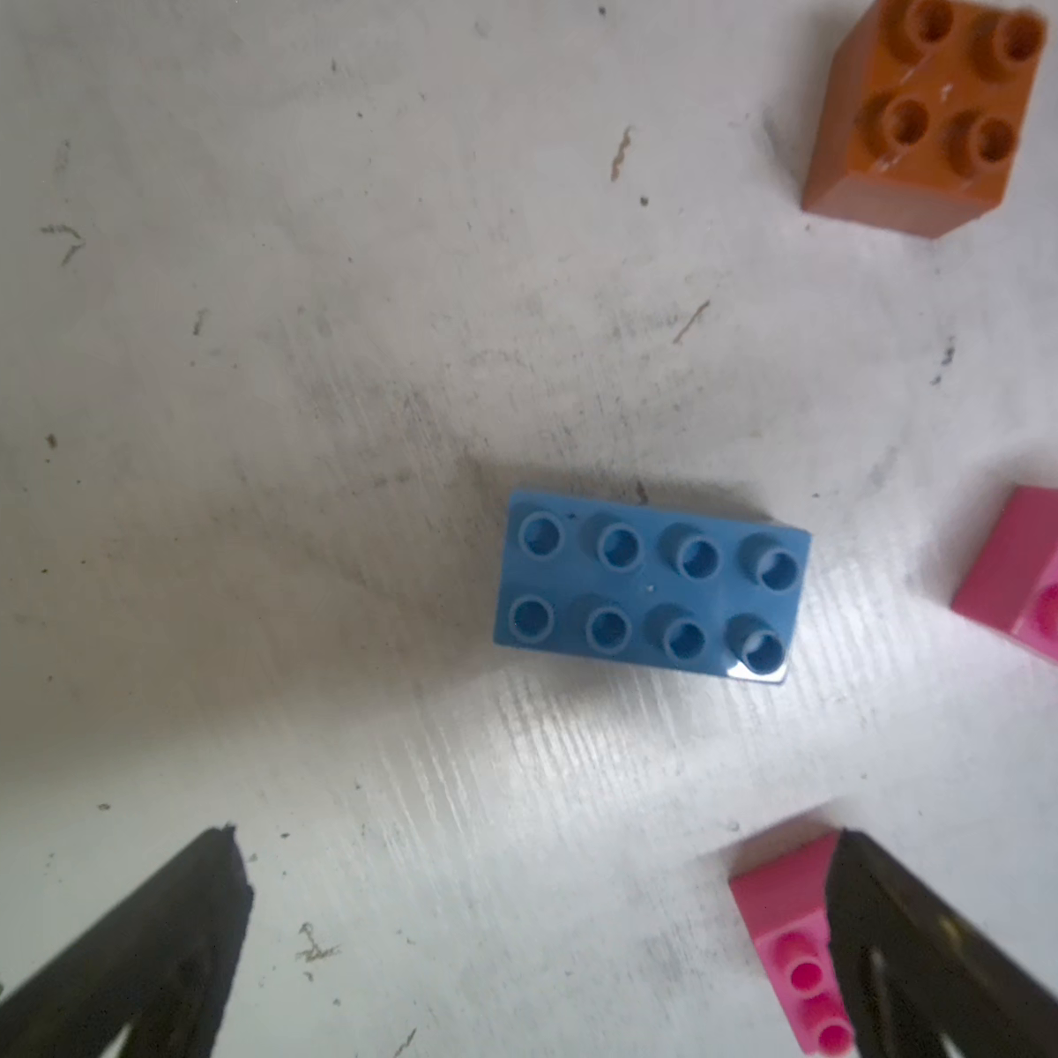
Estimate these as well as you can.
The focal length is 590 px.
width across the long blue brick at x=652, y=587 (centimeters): 3
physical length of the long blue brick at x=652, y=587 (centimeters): 6
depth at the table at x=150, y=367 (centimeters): 14
